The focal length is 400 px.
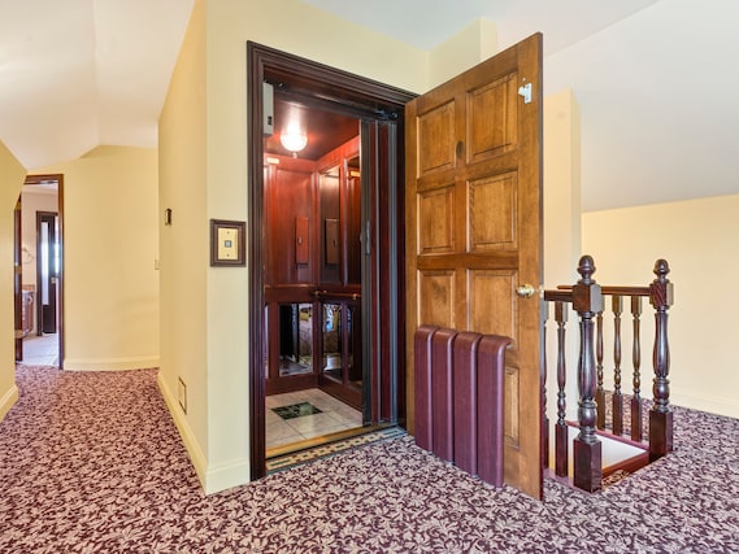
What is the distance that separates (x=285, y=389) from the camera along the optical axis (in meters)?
3.77

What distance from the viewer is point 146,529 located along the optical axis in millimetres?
1634

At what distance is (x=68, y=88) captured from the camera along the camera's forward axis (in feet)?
9.17

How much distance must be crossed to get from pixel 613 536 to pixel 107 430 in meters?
2.95

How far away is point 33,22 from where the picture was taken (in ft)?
6.50

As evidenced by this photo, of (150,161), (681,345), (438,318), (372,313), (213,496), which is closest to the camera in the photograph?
(213,496)

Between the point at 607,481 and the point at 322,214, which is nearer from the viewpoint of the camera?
the point at 607,481

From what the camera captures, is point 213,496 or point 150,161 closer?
point 213,496

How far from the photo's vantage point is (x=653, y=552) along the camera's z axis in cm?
144

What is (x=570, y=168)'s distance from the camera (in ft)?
9.74

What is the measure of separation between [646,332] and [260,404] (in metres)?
3.44

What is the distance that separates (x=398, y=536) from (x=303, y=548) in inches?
14.2

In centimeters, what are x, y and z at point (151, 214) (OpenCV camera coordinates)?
(-246, -71, 465)

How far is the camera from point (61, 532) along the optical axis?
64.3 inches

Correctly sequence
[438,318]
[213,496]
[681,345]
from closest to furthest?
[213,496]
[438,318]
[681,345]

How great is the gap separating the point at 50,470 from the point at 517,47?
317 centimetres

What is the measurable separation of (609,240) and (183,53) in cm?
392

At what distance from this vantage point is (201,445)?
6.72 feet

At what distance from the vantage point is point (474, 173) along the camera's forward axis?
207 cm

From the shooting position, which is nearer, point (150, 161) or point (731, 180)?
point (731, 180)

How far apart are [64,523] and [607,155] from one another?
410cm

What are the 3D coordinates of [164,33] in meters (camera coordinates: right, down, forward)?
(-1.19, -1.42, 2.38)

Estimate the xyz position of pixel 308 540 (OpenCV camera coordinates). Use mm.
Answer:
(-230, 1002, 1543)
